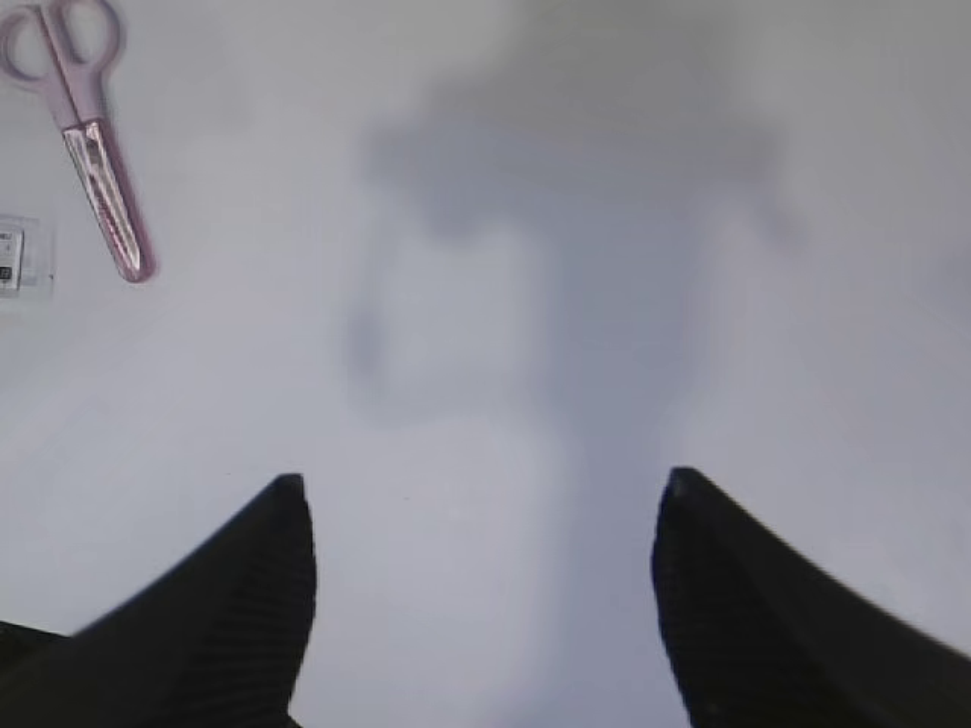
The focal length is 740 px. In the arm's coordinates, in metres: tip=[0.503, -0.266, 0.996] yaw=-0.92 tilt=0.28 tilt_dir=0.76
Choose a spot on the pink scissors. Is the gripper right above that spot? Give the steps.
Pink scissors: at (82, 144)
Spot straight below the gripper: (486, 323)
Gap right in the picture ≈ -0.170 m
Gap up in the picture ≈ 0.077 m
Picture right, in the arm's axes = (cos(yaw), sin(yaw)) = (cos(-0.92), sin(-0.92)) = (0.606, -0.796)
Picture up, in the arm's axes = (-sin(yaw), cos(yaw)) = (0.796, 0.606)
Move = gap right * picture right + gap up * picture up = -0.170 * (0.606, -0.796) + 0.077 * (0.796, 0.606) = (-0.042, 0.182) m
Target = tip + move = (0.503, -0.266) + (-0.042, 0.182) = (0.461, -0.084) m
Length of the move = sqrt((-0.042)^2 + 0.182^2) = 0.187 m
Lined up (within 0.02 m)? 0.187 >= 0.02, so no
